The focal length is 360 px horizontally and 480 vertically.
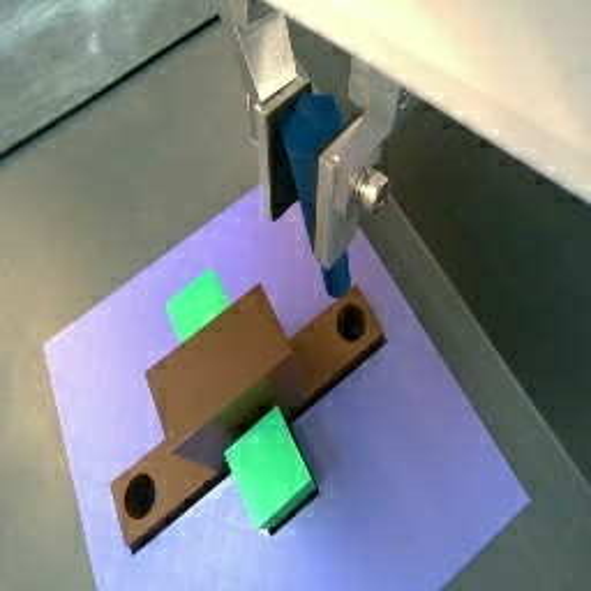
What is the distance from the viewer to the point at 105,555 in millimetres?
209

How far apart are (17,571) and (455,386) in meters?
0.323

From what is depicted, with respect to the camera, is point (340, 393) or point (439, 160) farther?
point (439, 160)

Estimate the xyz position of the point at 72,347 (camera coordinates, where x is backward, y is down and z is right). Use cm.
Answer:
(-25.4, 2.8, -15.4)

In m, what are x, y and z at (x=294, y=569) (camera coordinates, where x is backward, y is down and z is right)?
(-0.198, 0.114, 0.003)

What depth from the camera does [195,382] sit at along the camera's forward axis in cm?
15.4

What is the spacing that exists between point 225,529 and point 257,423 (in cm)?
6.1

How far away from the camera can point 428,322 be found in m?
0.290

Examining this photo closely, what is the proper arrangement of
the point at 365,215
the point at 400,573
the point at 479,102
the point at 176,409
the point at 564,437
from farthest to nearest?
the point at 365,215 > the point at 564,437 > the point at 400,573 > the point at 176,409 > the point at 479,102

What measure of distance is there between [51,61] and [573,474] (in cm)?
55.4

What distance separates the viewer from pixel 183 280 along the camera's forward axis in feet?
0.862

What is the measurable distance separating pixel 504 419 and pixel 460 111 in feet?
0.814

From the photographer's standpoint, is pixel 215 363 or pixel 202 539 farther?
pixel 202 539

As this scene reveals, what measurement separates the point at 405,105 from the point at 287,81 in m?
0.045

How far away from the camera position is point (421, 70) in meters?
0.071

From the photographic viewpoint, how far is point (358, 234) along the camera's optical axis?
26.1 cm

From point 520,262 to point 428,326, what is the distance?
0.074m

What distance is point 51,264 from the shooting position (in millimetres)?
344

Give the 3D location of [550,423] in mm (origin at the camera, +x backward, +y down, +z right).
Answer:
(-255, 69, 187)

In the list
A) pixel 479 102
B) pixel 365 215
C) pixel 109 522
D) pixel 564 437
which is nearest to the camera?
pixel 479 102

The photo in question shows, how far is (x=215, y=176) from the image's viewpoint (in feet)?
1.174

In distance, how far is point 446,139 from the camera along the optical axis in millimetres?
266

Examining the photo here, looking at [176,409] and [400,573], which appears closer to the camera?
[176,409]
